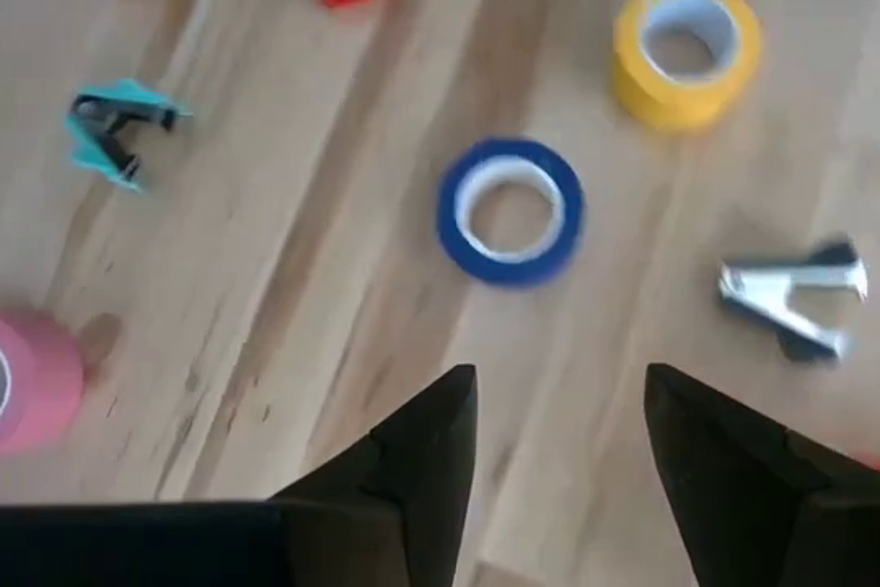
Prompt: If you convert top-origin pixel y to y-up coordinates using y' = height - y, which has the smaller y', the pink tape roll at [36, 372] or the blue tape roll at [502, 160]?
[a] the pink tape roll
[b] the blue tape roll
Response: a

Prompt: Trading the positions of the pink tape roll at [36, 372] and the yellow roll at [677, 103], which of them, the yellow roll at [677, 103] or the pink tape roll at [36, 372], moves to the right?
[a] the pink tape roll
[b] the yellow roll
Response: a

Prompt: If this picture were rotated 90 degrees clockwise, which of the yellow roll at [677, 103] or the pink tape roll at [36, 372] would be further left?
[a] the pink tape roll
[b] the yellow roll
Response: a

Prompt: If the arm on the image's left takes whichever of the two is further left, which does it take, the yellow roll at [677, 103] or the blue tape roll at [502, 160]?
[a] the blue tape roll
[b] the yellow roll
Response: a

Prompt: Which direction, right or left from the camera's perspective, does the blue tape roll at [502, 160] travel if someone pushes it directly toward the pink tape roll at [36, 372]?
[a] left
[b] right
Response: a

